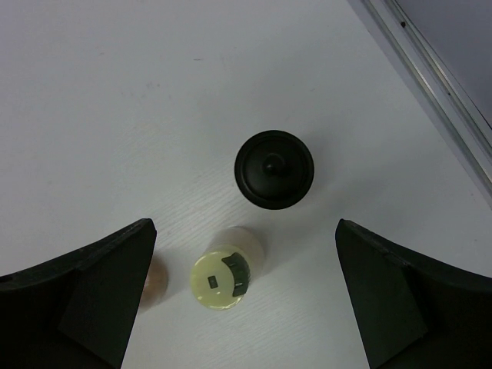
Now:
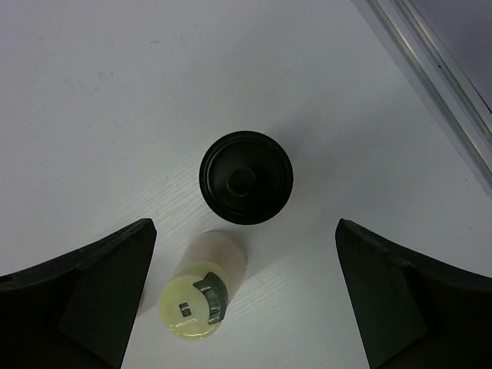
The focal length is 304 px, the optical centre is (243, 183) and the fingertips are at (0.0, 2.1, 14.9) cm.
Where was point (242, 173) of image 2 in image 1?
[273, 159]
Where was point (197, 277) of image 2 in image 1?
[225, 254]
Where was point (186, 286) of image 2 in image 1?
[215, 261]
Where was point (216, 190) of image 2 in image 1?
[248, 178]
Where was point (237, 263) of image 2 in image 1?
[258, 254]
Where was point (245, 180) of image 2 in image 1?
[275, 164]
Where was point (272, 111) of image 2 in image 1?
[295, 123]
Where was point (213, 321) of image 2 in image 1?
[236, 295]
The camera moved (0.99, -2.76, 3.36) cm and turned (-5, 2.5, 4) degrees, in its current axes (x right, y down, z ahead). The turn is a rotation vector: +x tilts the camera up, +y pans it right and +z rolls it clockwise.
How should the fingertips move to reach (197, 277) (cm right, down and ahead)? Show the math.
Same point in image 1: (225, 254)
Lens distortion: small
Without the rotation = (225, 254) rotated by (5, -2.5, -4) degrees = (216, 228)
Disparity in y = 228 - 277 = -49 px
Pixels from centre = 228 - 183 = 45 px
Depth = (focal length * move down - pixels from centre * move ahead) / disparity = (304 * (-2.76) - 45 * 3.36) / (-49) = (-839.04 - 151.2) / (-49) = -990.24 / (-49) = 20.2 cm
Right of the camera = (x - centre x) * depth / focal length = (197 - 243) * 20.2 / 304 = -3.1 cm
Down from the camera = (y - centre y) * depth / focal length = (277 - 183) * 20.2 / 304 = 6.2 cm
Offset = (right, down, depth) - fingertips = (-3.1, 6.2, 20.2) - (0.0, 2.1, 14.9) = (-3.1, 4.1, 5.3) cm
Between the fingers? no
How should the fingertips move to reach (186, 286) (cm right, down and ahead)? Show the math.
Same point in image 1: (215, 261)
Lens distortion: small
Without the rotation = (215, 261) rotated by (5, -2.5, -4) degrees = (207, 236)
Disparity in y = 236 - 286 = -50 px
Pixels from centre = 236 - 183 = 53 px
Depth = (focal length * move down - pixels from centre * move ahead) / disparity = (304 * (-2.76) - 53 * 3.36) / (-50) = (-839.04 - 178.08) / (-50) = -1017.12 / (-50) = 20.3 cm
Right of the camera = (x - centre x) * depth / focal length = (186 - 243) * 20.3 / 304 = -3.8 cm
Down from the camera = (y - centre y) * depth / focal length = (286 - 183) * 20.3 / 304 = 6.9 cm
Offset = (right, down, depth) - fingertips = (-3.8, 6.9, 20.3) - (0.0, 2.1, 14.9) = (-3.8, 4.8, 5.4) cm
Between the fingers? no
